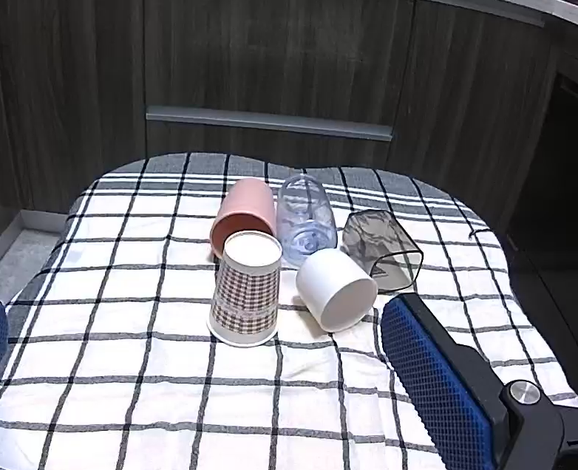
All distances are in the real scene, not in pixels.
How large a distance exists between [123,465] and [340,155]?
2.973ft

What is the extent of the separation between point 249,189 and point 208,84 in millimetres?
532

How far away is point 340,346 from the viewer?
445 millimetres

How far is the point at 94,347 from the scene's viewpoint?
15.28 inches

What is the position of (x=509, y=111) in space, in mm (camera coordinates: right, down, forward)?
(575, -283, 1028)

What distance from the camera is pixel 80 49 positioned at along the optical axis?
895 millimetres

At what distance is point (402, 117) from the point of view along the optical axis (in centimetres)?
103.9

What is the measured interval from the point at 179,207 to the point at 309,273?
23.6 centimetres

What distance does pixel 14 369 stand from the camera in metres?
0.342

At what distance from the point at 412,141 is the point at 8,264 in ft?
3.669

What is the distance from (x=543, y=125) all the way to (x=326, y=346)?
3.024 feet

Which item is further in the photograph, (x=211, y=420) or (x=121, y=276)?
(x=121, y=276)

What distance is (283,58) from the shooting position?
94.4 centimetres

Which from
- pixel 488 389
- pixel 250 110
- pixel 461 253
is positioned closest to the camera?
pixel 488 389

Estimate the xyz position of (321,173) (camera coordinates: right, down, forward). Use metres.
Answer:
(0.053, -0.098, 0.728)

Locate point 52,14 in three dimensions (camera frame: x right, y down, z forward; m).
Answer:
(-0.525, -0.497, 0.835)

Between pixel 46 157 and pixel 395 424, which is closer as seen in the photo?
pixel 395 424

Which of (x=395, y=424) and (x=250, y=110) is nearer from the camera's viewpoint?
(x=395, y=424)

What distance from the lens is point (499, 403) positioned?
0.078 m

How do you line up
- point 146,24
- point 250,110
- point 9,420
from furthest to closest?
point 250,110
point 146,24
point 9,420

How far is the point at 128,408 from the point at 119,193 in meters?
0.349

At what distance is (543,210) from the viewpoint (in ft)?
3.359

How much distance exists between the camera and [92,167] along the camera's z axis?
42.63 inches
